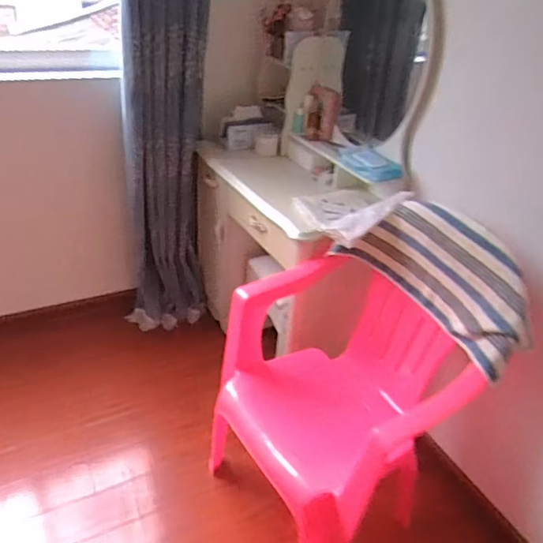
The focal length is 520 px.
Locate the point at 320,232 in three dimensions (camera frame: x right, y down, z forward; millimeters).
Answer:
(130, -103, 1357)

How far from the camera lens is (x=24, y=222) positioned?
1.969 m

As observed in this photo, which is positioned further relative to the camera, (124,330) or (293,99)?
(124,330)

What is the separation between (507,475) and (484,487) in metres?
0.120

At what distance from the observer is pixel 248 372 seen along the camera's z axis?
1.420 m

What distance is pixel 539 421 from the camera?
1.501m

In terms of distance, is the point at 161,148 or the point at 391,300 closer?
the point at 391,300

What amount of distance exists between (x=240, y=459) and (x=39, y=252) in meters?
1.122

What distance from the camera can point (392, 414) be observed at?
4.540 feet

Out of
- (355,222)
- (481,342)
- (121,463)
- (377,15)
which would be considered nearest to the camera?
(481,342)

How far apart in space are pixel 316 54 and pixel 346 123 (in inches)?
15.57

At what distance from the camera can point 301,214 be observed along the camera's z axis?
1.436 meters

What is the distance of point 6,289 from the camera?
1995 millimetres

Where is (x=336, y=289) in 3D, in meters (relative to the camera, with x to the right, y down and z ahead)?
(0.187, 0.051, 1.482)

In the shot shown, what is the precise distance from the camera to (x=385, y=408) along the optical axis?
1396mm

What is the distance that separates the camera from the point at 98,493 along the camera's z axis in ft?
5.042

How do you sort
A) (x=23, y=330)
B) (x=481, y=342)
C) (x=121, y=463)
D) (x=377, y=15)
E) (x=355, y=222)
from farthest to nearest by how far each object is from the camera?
(x=23, y=330) → (x=377, y=15) → (x=121, y=463) → (x=355, y=222) → (x=481, y=342)

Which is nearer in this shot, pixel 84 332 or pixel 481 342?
pixel 481 342

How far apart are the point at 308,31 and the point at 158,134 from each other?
0.575 meters

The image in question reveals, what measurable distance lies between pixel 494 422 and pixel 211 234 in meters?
1.167

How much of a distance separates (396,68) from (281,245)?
2.875ft

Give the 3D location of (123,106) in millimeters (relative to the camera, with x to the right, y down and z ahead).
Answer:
(-467, -519, 1629)

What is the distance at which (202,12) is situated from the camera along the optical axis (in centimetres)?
153.5
